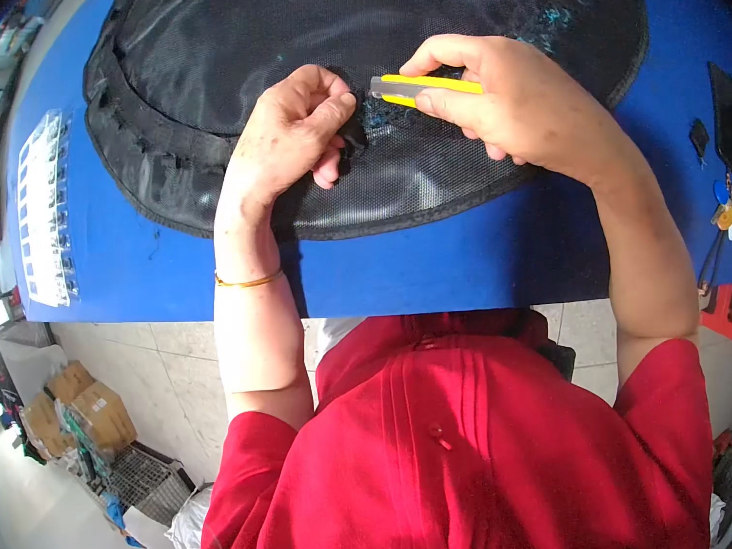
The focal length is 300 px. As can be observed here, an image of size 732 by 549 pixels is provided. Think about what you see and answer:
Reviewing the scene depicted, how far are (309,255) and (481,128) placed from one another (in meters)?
0.195

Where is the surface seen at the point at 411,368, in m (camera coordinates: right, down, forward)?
(0.035, 0.072, 0.220)

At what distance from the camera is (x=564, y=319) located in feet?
2.993

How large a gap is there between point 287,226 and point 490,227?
7.31 inches

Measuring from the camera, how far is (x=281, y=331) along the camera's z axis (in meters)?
0.273

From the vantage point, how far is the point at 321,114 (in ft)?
0.647

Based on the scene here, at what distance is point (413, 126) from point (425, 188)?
0.056 metres

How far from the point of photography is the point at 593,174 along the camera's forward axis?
0.385 feet

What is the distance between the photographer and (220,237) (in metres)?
0.218

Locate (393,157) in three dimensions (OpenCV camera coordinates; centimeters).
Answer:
(2.3, -10.1, 24.2)

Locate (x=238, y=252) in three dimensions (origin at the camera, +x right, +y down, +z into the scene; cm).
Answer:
(-10.1, -1.9, 22.2)

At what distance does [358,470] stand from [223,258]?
7.53 inches

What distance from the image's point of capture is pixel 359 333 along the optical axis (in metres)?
0.412

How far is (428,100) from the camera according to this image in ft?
0.580

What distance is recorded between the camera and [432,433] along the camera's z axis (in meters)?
0.172

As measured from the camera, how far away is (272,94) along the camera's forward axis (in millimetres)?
180

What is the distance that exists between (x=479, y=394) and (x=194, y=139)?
36.9 centimetres

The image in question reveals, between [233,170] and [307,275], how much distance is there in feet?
0.429
